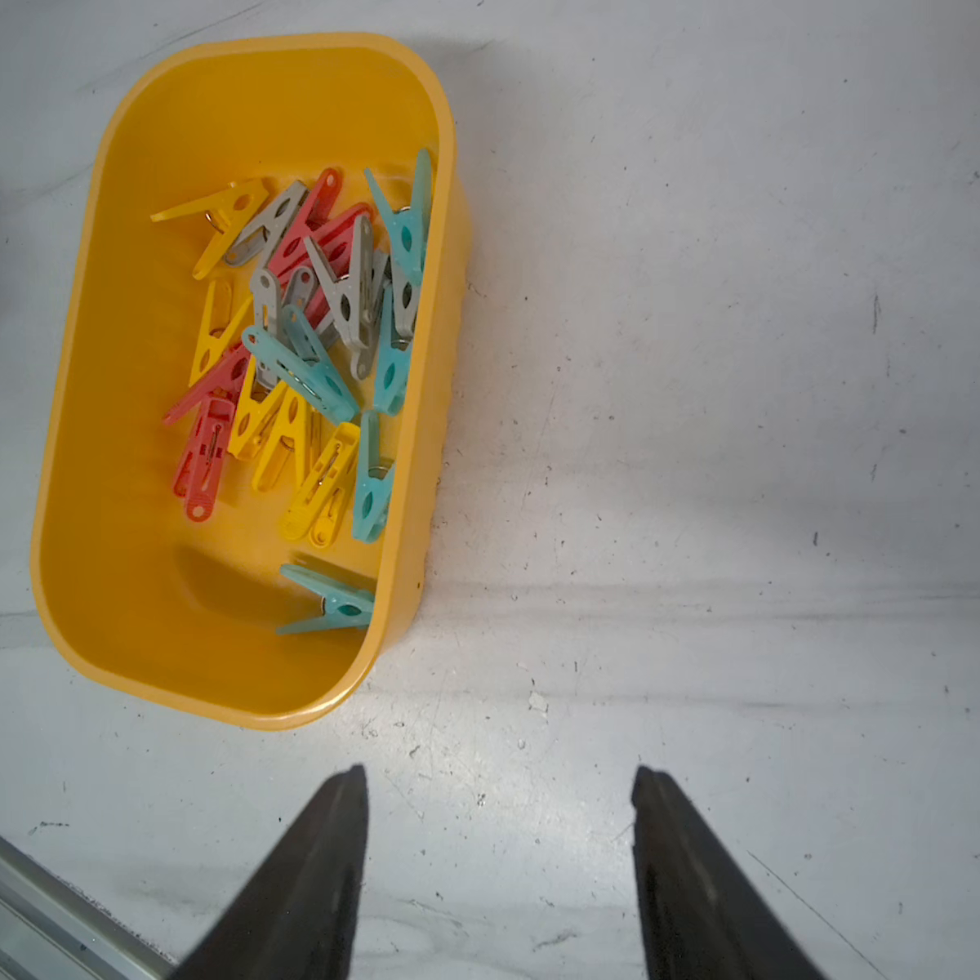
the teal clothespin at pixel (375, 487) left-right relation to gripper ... left
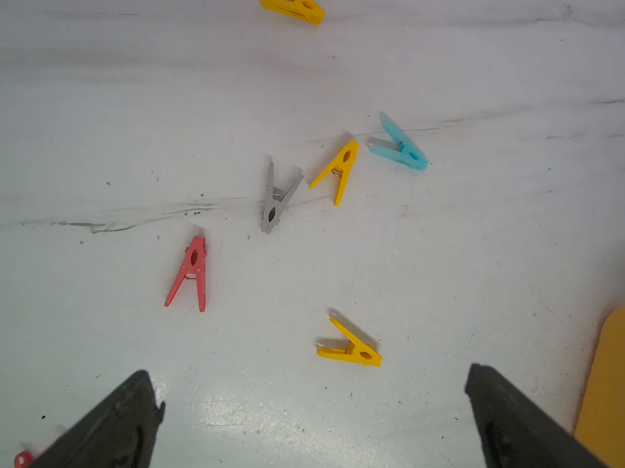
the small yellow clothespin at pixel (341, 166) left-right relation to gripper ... right
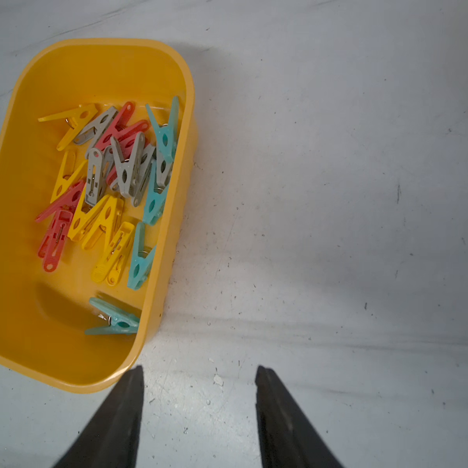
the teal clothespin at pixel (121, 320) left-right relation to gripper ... left
